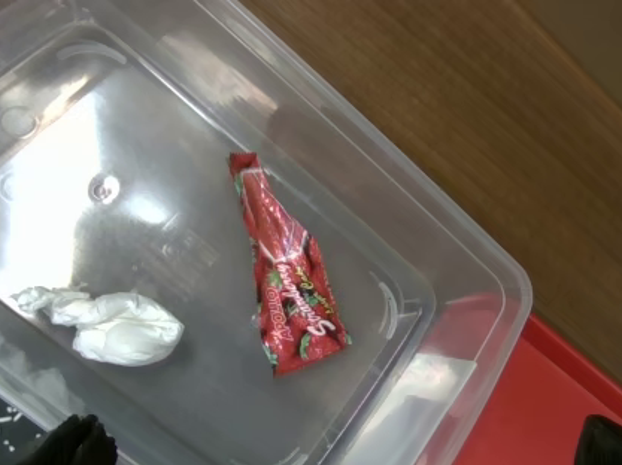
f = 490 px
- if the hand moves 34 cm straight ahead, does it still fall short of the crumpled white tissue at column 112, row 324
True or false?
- false
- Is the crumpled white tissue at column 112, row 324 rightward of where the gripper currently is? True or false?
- false
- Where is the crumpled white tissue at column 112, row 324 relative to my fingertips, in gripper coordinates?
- left: 12.0 cm, down: 6.2 cm and forward: 13.9 cm
